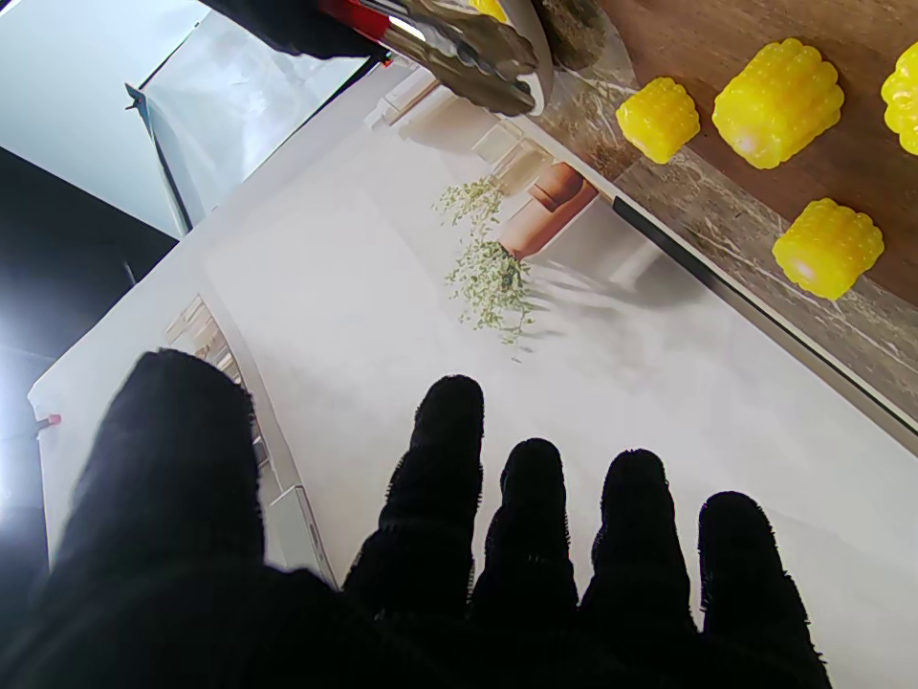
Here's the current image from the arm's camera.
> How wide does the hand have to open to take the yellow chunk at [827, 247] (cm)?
4.3 cm
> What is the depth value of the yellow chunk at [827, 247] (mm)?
268 mm
